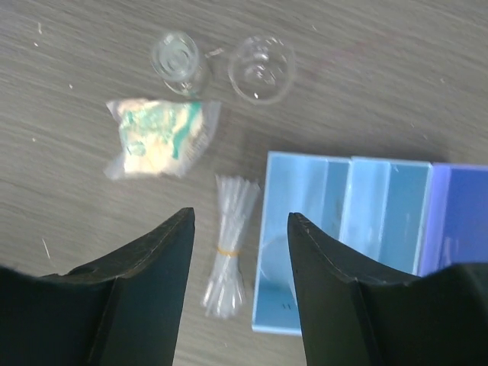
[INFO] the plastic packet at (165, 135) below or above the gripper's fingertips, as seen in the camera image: above
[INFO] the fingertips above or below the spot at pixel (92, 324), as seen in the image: above
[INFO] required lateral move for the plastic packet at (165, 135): left
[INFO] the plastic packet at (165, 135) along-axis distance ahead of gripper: 5.9 inches
